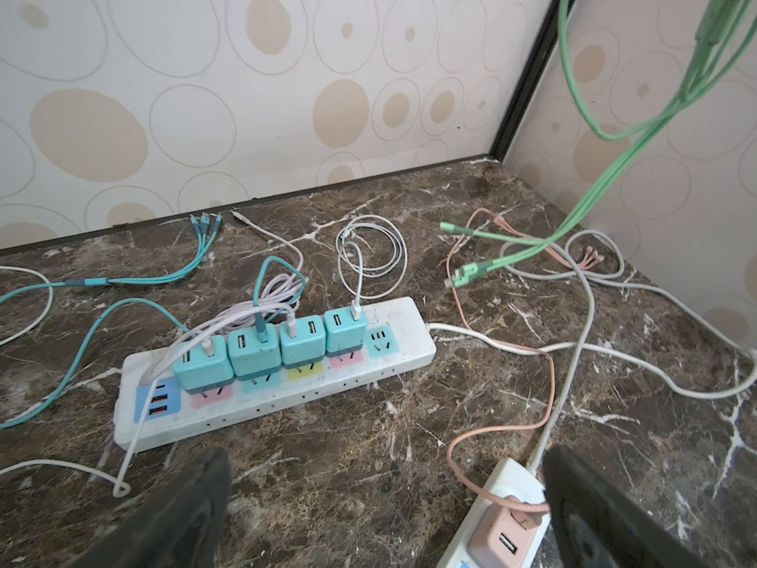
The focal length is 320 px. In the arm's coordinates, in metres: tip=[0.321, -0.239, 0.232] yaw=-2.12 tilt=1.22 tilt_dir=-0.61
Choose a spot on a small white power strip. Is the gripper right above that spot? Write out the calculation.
Small white power strip: pixel (511, 480)
Going straight down, the gripper lands at: (335, 554)
Offset right in the picture ≈ 0.150 m
Offset up in the picture ≈ 0.046 m
Picture right, in the arm's axes = (cos(yaw), sin(yaw)) = (cos(-2.12), sin(-2.12)) = (-0.522, -0.853)
Picture up, in the arm's axes = (-sin(yaw), cos(yaw)) = (0.853, -0.522)
Move = offset right · picture right + offset up · picture up = 0.150 · (-0.522, -0.853) + 0.046 · (0.853, -0.522) = (-0.039, -0.152) m
Goal = tip + move = (0.321, -0.239) + (-0.039, -0.152) = (0.282, -0.391) m
Distance to move = √((-0.039)² + (-0.152)²) = 0.157 m
Lined up (within 0.02 m)? 0.157 ≥ 0.02, so no
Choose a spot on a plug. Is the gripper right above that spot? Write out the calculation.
Plug: pixel (501, 539)
Going straight down, the gripper lands at: (335, 554)
Offset right in the picture ≈ 0.109 m
Offset up in the picture ≈ 0.001 m
Picture right, in the arm's axes = (cos(yaw), sin(yaw)) = (cos(-2.12), sin(-2.12)) = (-0.522, -0.853)
Picture up, in the arm's axes = (-sin(yaw), cos(yaw)) = (0.853, -0.522)
Move = offset right · picture right + offset up · picture up = 0.109 · (-0.522, -0.853) + 0.001 · (0.853, -0.522) = (-0.056, -0.093) m
Goal = tip + move = (0.321, -0.239) + (-0.056, -0.093) = (0.265, -0.332) m
Distance to move = √((-0.056)² + (-0.093)²) = 0.109 m
Lined up (within 0.02 m)? 0.109 ≥ 0.02, so no
